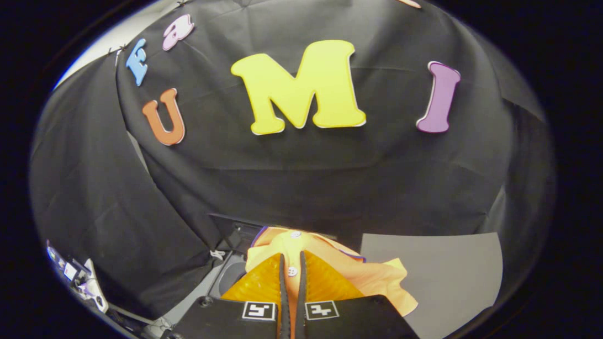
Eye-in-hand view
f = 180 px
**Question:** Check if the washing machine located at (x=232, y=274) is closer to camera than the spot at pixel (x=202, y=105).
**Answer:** yep

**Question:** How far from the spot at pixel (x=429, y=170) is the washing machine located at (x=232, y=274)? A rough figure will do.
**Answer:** 82 cm

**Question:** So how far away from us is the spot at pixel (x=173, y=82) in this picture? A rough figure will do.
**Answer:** 50 cm

